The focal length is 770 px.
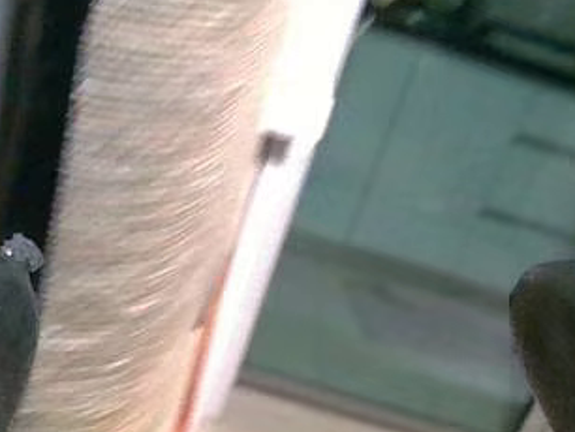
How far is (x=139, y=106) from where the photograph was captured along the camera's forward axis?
0.114 m

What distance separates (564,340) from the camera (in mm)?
91

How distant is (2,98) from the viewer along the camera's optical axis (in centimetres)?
10.9

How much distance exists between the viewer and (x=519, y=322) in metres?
0.101

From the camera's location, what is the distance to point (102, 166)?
11.5 centimetres

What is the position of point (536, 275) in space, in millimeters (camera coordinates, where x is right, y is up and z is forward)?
(31, -8, 98)

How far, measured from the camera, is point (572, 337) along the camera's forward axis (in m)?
0.089

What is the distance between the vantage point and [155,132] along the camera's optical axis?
11.7 cm

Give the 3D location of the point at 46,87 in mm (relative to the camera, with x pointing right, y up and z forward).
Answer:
(-35, 19, 109)

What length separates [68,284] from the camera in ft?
0.395

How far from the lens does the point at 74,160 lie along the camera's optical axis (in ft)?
0.374

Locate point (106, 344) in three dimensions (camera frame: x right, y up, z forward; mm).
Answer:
(-31, -22, 128)
